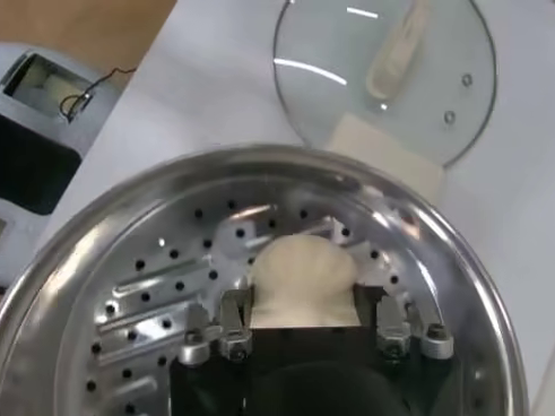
**Quick one: depth of the tray located at 146,300 (inches)?**
It's about 10.6in away.

**Estimate the distance from the camera to pixel 464,218. Use inches.**
The depth is 17.7in.

**Camera distance of the baozi located at 304,273 (inches)?**
That's 9.4in.

**Report the depth value at pixel 144,334. Use inches.**
10.4in.

**Between pixel 471,92 and pixel 9,387, which is further from where the shot was taken?**
I'd go with pixel 471,92.

**What depth would a depth sensor at the camera report for pixel 380,149 (inches)?**
17.7in from the camera.

